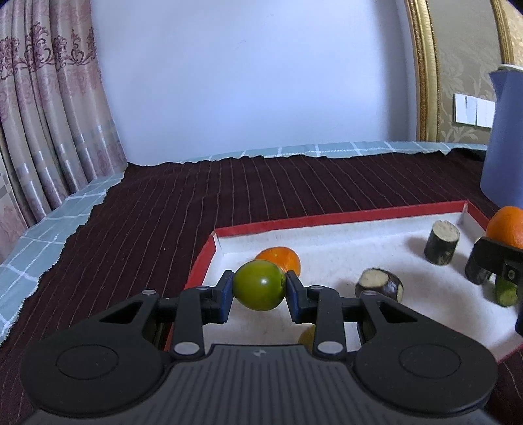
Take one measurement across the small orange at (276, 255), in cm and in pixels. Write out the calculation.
Physical size ≈ 3.6 cm
Edge pixels: (263, 250), (300, 266)
Size in pixels = √((300 - 263)² + (266 - 250)²) = 40 px
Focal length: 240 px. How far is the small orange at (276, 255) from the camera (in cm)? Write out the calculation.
Depth = focal length × physical size / size in pixels = 240 × 3.6 / 40 = 21.6 cm
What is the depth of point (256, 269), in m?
0.14
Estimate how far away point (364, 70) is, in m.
0.62
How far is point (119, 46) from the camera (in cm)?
72.8
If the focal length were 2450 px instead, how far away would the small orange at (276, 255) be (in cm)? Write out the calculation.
Depth = focal length × physical size / size in pixels = 2450 × 3.6 / 40 = 220.5 cm
